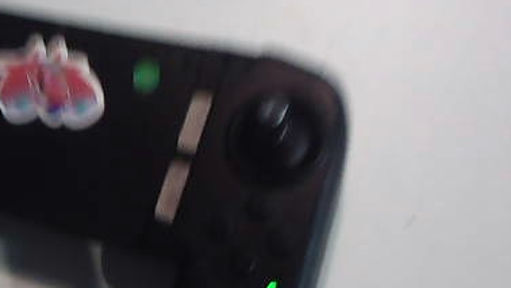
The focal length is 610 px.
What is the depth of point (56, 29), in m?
0.24
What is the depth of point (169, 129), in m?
0.22
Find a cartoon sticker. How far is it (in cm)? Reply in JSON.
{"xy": [49, 85], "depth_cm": 22.9}
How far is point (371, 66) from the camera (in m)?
0.23
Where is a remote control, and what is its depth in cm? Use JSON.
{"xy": [193, 156], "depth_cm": 20.6}
